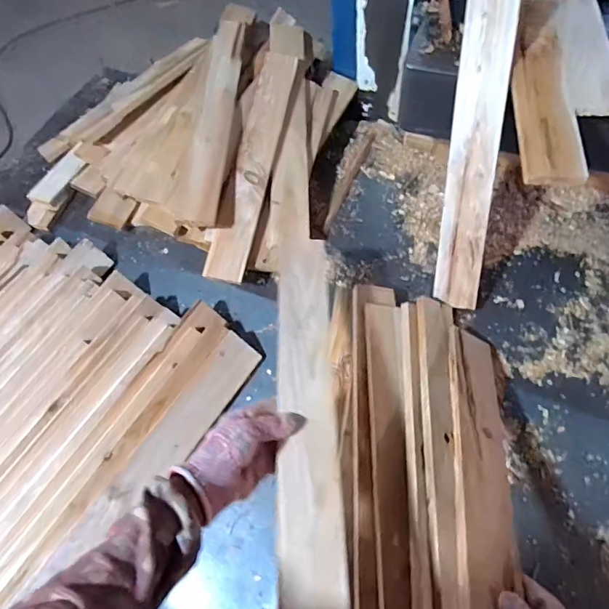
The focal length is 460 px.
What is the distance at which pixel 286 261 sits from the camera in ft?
2.215

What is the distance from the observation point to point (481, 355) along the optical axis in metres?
0.686

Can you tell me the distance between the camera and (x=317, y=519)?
473 mm

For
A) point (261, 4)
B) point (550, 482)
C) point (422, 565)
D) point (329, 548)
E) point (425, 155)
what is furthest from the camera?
point (261, 4)

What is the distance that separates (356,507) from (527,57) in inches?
26.00

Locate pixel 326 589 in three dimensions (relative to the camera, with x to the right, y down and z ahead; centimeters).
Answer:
(2.1, 27.0, 43.6)

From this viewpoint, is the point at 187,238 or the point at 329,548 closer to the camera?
the point at 329,548

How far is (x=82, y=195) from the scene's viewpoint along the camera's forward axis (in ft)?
3.162

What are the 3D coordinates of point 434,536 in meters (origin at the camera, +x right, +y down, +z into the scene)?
(0.159, 0.285, 0.564)

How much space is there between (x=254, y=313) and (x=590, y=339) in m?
0.548

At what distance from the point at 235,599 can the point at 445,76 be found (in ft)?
2.552

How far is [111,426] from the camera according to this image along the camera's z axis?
681 mm

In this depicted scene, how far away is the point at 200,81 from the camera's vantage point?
0.877m

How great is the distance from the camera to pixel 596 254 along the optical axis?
794mm

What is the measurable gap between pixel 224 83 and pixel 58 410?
63.6 centimetres

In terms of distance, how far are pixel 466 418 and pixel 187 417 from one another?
1.302ft

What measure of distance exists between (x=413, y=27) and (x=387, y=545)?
0.786 metres

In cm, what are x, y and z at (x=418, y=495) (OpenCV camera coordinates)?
(14.5, 24.4, 58.7)

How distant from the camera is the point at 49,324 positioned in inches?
30.12

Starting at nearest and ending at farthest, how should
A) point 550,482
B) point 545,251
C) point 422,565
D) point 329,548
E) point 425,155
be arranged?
point 329,548 < point 422,565 < point 550,482 < point 545,251 < point 425,155

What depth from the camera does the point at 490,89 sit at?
0.644 meters

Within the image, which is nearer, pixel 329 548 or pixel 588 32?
pixel 329 548

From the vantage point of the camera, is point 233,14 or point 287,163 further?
point 233,14
